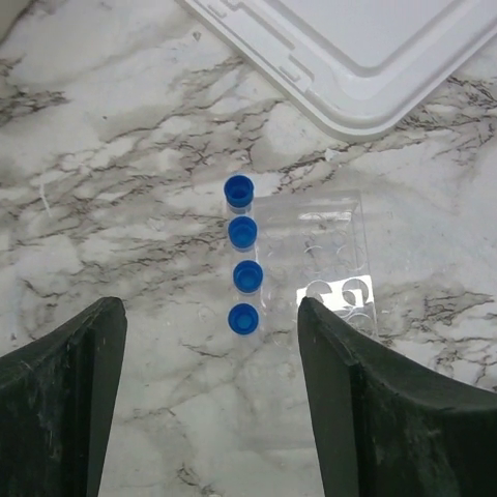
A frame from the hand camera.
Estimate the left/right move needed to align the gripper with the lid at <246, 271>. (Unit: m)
right by 0.014 metres

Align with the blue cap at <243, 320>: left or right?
right

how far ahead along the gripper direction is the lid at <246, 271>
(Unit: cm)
about 3.4 centimetres

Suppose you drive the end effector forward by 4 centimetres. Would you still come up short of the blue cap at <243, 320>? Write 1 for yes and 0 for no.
0

